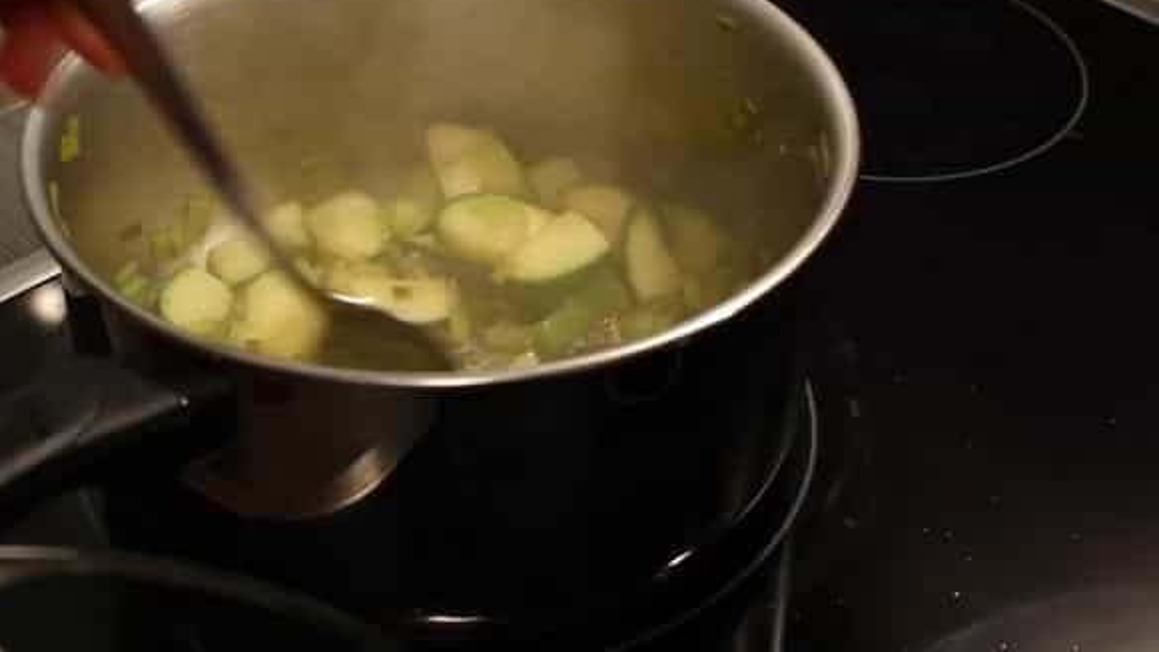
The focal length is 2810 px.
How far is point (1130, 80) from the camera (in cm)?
81.4
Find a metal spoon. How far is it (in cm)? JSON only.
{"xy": [226, 176], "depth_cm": 63.0}
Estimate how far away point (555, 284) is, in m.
0.720
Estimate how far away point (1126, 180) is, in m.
0.773
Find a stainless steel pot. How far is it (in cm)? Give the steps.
Pixel: (405, 72)
Edges: (40, 228), (818, 54)
Span in the image = sqrt((818 - 40)^2 + (228 - 54)^2) = 797 px
Physical span: about 20.5 cm
Depth = focal length * physical span / span in the image = 2810 * 20.5 / 797 = 72.3 cm
